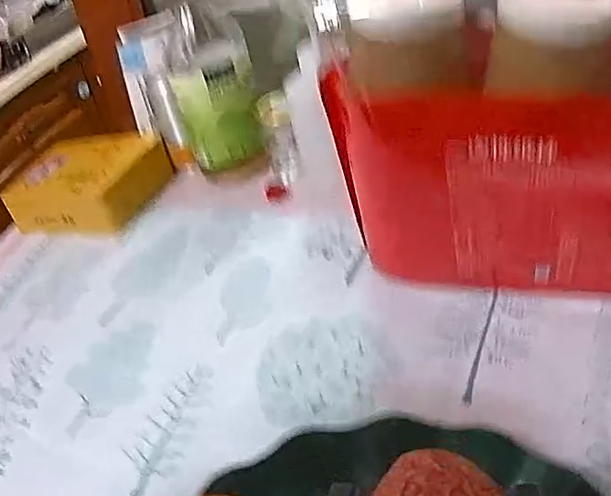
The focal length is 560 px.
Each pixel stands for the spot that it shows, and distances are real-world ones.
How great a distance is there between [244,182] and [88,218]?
155mm

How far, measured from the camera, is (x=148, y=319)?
402 mm

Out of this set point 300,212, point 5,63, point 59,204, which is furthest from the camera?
point 5,63

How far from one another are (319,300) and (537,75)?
0.203 meters

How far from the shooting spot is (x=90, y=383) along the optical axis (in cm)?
36.8

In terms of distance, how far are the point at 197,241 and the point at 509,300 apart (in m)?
0.258

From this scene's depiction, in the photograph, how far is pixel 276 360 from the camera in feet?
1.112

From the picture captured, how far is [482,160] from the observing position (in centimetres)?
26.4

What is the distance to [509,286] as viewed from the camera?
32.8cm

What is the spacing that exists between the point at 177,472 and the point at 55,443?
0.346 ft

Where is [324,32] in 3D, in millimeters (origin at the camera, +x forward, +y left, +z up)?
(265, -5, 107)

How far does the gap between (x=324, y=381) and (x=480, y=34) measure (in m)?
0.206

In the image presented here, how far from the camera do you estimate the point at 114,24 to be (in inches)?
23.08

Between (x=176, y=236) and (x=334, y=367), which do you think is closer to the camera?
(x=334, y=367)

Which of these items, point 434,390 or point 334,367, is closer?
point 434,390

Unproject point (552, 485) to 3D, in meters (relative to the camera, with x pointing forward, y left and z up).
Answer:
(0.209, -0.105, -0.102)

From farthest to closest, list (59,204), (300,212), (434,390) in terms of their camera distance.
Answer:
(59,204) > (300,212) > (434,390)

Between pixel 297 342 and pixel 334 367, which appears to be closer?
pixel 334 367

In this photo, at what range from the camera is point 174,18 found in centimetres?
44.5

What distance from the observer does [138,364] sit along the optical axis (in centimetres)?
36.8

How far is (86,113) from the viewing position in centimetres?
151.4

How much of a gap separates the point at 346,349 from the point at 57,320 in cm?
25.7

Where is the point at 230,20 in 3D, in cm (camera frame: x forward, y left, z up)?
(45.4, 7.1, 19.7)
